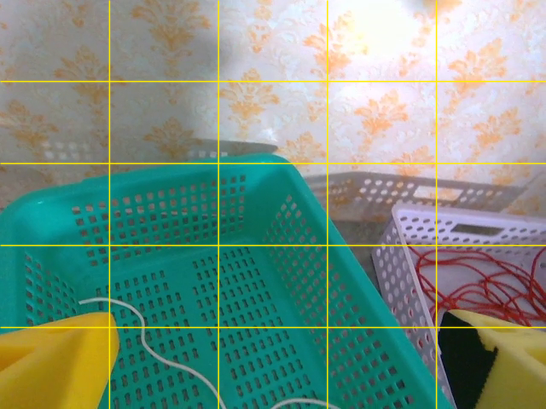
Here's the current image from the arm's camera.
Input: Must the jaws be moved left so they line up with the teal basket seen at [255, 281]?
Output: yes
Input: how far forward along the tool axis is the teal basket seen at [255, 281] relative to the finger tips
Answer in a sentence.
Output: Looking down the gripper's axis, the fingertips are behind the teal basket seen at [255, 281] by 9.0 in.
